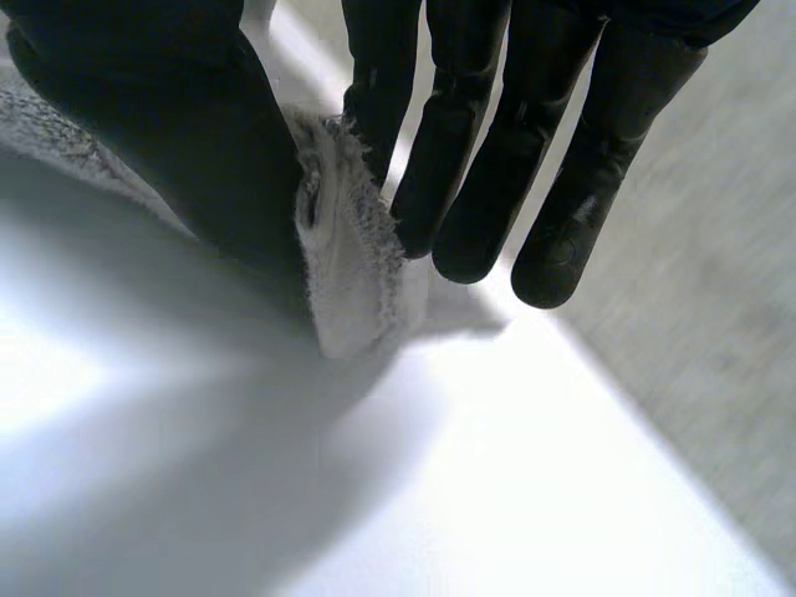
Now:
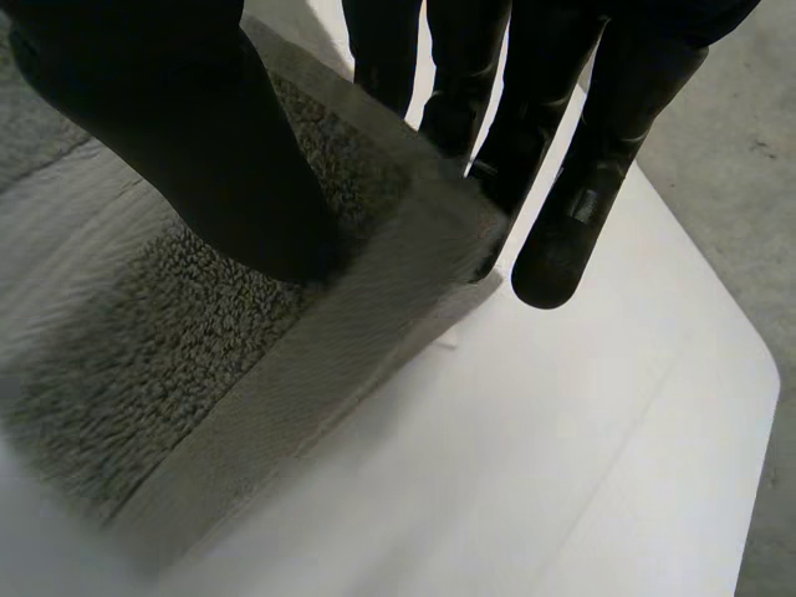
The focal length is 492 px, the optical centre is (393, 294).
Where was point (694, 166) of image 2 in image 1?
[666, 380]
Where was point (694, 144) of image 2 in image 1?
[663, 359]
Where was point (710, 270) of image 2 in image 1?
[704, 495]
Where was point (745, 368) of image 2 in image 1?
out of view
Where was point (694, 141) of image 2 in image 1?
[662, 355]
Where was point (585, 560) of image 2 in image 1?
out of view
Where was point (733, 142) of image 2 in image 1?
[702, 358]
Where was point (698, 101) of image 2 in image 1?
[659, 316]
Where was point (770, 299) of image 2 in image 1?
[778, 531]
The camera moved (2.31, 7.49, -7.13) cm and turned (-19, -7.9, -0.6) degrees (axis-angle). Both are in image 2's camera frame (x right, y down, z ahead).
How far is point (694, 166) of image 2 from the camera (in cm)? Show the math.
In image 1: (666, 380)
Lens distortion: small
Corrected for the turn = (666, 380) rotated by (19, 7.9, 0.6) degrees = (762, 219)
Shift in x = 762 - 694 = 68 px
Pixels from centre = 762 - 393 = 369 px
Depth = (focal length * move right - pixels from centre * move ahead) / shift = (492 * 2.31 - 369 * (-7.13)) / 68 = (1136.52 - (-2630.97)) / 68 = 3767.49 / 68 = 55.4 cm
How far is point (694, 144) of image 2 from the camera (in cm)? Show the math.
In image 1: (663, 359)
Lens distortion: small
Corrected for the turn = (663, 359) rotated by (19, 7.9, 0.6) degrees = (763, 196)
Shift in x = 763 - 694 = 69 px
Pixels from centre = 763 - 393 = 370 px
Depth = (focal length * move right - pixels from centre * move ahead) / shift = (492 * 2.31 - 370 * (-7.13)) / 69 = (1136.52 - (-2638.1)) / 69 = 3774.62 / 69 = 54.7 cm
